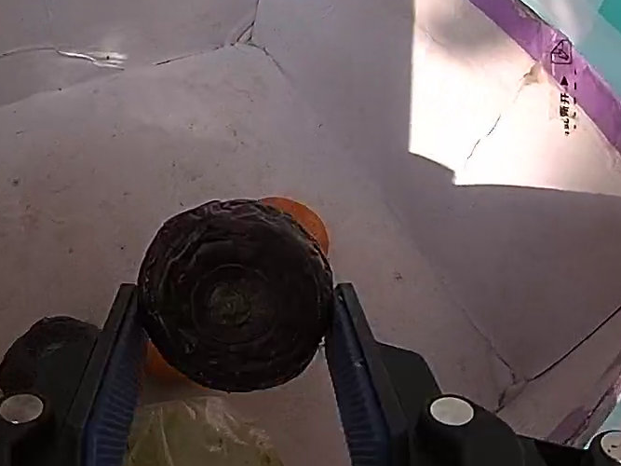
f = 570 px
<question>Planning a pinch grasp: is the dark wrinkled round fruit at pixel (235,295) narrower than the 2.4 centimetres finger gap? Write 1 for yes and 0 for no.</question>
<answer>0</answer>
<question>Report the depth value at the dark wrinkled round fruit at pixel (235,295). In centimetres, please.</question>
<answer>about 11.2 centimetres</answer>
